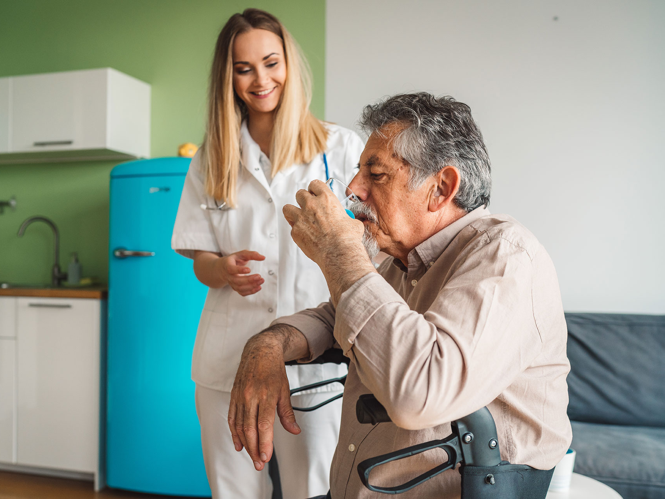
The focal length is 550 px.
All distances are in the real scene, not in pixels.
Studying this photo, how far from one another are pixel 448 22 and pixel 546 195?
3.39 ft

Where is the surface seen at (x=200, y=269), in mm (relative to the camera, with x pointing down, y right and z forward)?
(54, -352, 1457)

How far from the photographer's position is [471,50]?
285 cm

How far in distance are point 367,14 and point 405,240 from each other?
2.31 meters

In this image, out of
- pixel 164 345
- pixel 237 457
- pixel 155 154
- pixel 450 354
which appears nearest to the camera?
pixel 450 354

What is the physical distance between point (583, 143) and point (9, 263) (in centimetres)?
355

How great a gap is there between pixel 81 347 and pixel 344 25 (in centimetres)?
222

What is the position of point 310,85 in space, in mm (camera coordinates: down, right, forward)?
(-511, -68, 1706)

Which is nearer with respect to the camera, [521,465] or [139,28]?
[521,465]

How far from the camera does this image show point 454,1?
2.87m

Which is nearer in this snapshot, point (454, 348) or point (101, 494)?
point (454, 348)

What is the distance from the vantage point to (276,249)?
4.67 ft

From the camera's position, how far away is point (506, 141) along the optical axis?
9.26 ft

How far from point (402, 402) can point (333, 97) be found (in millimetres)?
2539

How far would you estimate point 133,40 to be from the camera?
11.0 feet

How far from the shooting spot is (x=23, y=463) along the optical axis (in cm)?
291

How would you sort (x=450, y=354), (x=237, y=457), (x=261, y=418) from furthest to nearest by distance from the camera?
(x=237, y=457) > (x=261, y=418) > (x=450, y=354)

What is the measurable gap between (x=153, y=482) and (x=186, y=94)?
2165 mm

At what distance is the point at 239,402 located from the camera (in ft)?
3.11

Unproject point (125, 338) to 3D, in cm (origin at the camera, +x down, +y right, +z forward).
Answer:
(45, -103, 272)

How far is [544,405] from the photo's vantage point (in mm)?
869

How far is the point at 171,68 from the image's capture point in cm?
331

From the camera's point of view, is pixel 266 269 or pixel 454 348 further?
pixel 266 269
